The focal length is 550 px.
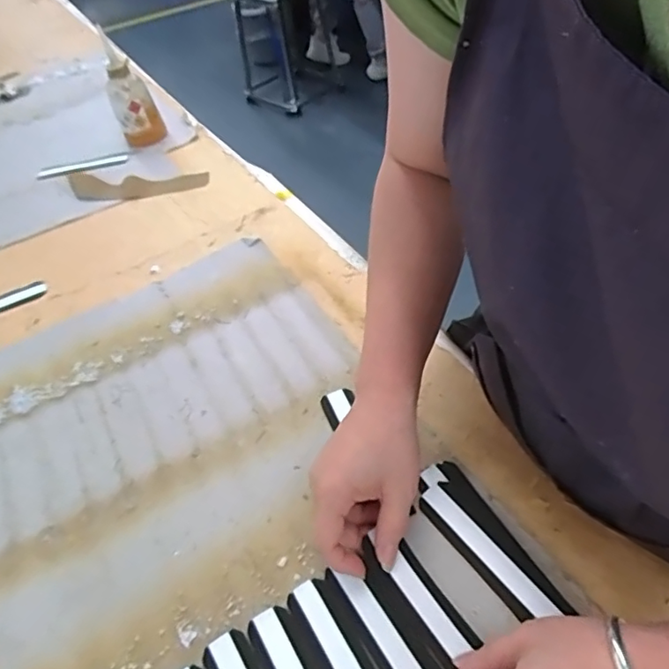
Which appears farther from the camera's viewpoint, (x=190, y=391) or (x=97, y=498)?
(x=190, y=391)

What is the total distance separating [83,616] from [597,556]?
37.2 centimetres

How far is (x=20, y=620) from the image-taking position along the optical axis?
0.410m

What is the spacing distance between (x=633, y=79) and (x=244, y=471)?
406mm

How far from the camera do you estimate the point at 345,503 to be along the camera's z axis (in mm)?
368

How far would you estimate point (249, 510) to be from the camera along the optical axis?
1.477 ft

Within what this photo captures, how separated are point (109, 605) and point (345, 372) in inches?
10.43

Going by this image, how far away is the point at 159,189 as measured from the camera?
81.0 centimetres

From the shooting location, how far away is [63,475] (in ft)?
1.637

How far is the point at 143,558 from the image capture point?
43.3 cm

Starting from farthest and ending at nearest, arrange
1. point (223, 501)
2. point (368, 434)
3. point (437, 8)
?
point (223, 501)
point (368, 434)
point (437, 8)

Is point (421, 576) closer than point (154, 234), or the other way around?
point (421, 576)

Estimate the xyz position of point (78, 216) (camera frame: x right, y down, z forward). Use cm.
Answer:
(-34.7, -15.9, 78.6)

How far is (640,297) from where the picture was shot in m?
0.188

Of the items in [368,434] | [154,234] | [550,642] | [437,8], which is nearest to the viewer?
[437,8]

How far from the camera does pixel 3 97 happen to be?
3.606 feet

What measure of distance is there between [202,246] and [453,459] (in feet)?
1.383

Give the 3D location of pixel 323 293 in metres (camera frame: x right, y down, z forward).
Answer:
(-0.010, -0.044, 0.608)

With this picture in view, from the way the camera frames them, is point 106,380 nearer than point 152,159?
Yes

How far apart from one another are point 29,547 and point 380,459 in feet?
0.979

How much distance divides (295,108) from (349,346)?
2.185 m

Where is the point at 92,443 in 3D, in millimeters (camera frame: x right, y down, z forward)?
(-220, 100, 519)

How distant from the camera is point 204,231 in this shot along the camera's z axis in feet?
2.381
